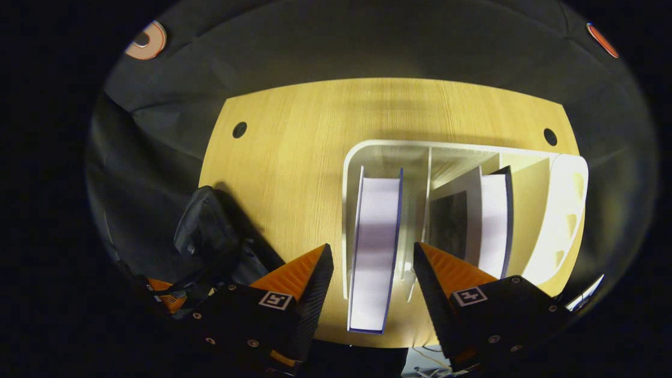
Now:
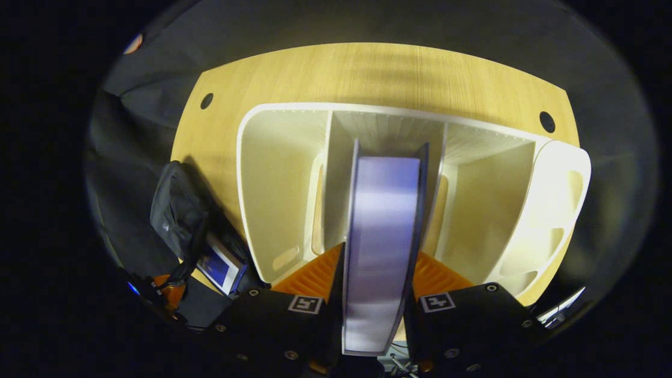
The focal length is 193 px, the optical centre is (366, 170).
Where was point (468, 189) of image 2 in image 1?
hidden
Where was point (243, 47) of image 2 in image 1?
[282, 77]
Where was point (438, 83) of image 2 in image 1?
[458, 112]
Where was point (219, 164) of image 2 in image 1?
[265, 189]
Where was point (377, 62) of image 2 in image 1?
[408, 97]
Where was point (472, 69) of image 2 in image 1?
[481, 98]
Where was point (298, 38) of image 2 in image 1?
[337, 74]
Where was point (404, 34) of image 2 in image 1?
[428, 73]
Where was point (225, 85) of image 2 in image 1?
[259, 115]
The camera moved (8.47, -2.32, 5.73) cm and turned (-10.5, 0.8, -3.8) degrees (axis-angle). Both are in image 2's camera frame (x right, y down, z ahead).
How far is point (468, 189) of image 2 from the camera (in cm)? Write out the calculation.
In image 1: hidden, so can't triangulate
Estimated depth ≈ 23.9 cm
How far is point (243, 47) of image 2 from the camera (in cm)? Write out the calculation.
In image 1: (282, 77)
Lens distortion: too large to triangulate
Estimated depth ≈ 27.6 cm
